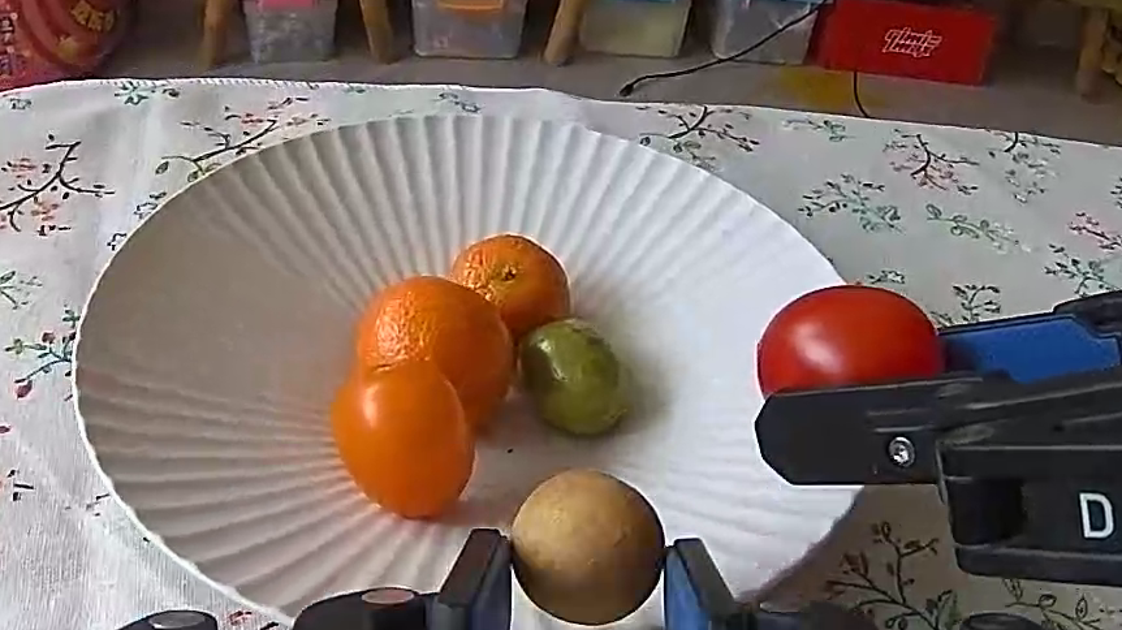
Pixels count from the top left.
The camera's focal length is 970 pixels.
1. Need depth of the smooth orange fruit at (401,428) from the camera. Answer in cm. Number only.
21.7
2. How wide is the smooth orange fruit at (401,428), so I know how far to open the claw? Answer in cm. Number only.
3.1
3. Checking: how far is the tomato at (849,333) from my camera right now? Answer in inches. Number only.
7.2
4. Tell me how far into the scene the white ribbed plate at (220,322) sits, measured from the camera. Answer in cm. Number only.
25.7
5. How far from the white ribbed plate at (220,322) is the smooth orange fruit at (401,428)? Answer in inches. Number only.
3.0
